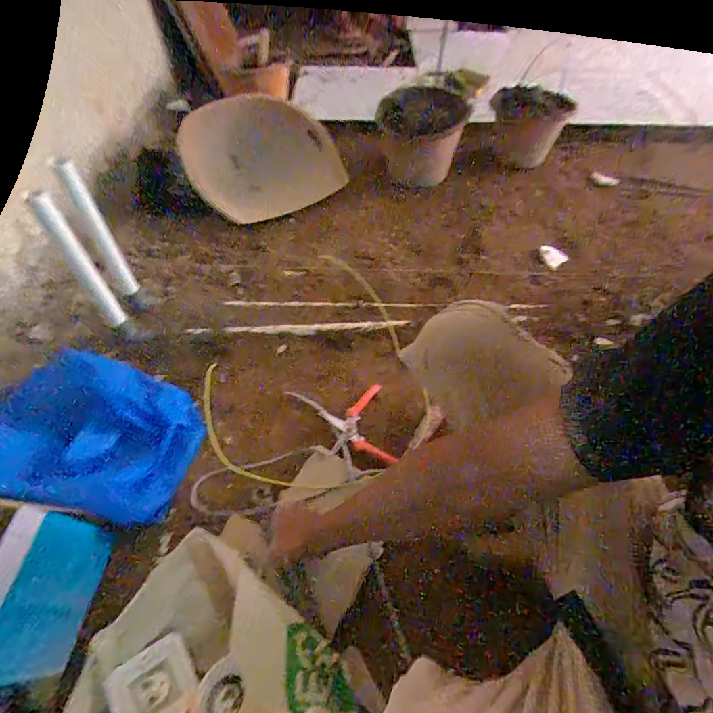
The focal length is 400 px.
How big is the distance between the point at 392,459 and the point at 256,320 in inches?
18.16

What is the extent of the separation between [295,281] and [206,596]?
59.2 cm

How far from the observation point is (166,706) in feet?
1.630

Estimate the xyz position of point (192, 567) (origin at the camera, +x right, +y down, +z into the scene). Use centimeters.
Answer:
(-23.4, 30.2, 57.6)

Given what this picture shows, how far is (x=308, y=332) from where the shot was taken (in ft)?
2.847

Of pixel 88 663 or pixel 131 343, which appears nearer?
pixel 88 663

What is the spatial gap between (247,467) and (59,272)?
0.668 metres

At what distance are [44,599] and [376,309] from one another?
2.339 feet

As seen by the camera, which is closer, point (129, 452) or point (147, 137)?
point (129, 452)

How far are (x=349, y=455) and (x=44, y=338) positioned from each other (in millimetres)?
691

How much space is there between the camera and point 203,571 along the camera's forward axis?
578mm

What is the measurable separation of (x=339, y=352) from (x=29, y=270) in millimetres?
686

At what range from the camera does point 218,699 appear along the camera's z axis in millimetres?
490

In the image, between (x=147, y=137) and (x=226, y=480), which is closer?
(x=226, y=480)

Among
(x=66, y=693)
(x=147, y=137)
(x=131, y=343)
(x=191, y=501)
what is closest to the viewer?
(x=66, y=693)

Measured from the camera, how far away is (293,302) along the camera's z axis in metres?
0.913

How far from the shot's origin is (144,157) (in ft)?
2.478

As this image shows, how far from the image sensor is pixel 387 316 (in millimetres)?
895

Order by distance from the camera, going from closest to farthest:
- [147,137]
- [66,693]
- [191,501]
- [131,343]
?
[66,693] < [191,501] < [147,137] < [131,343]

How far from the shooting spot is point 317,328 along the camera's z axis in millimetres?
866

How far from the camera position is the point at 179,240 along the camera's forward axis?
865 mm

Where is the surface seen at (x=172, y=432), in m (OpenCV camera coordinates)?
(-0.315, 0.130, 0.689)

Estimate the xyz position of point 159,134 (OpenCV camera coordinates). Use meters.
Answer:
(-0.341, -0.385, 0.700)
